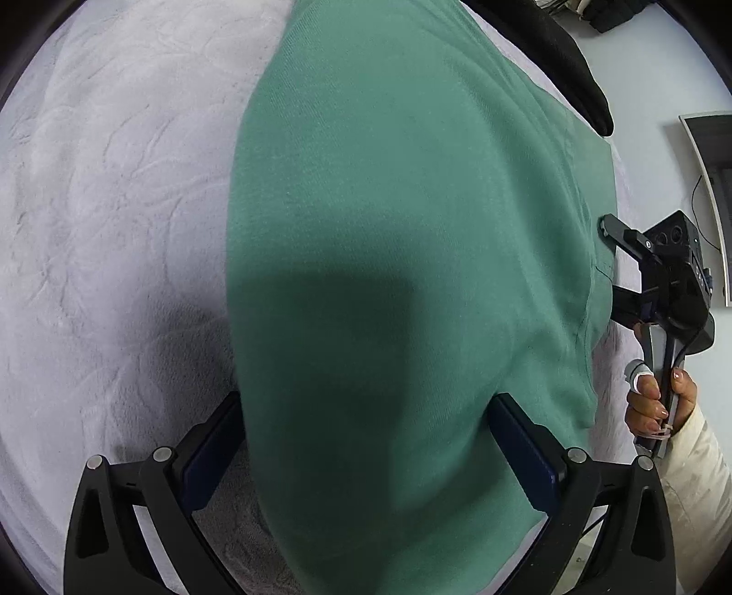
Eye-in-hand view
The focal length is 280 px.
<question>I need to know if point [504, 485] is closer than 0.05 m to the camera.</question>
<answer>no</answer>
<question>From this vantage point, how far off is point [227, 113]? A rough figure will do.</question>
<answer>approximately 0.09 m</answer>
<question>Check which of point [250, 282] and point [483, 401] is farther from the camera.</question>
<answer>point [483, 401]</answer>
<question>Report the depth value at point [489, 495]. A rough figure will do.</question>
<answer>approximately 0.10 m</answer>
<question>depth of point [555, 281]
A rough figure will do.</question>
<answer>approximately 0.13 m</answer>
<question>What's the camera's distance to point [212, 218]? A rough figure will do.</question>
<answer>approximately 0.09 m</answer>
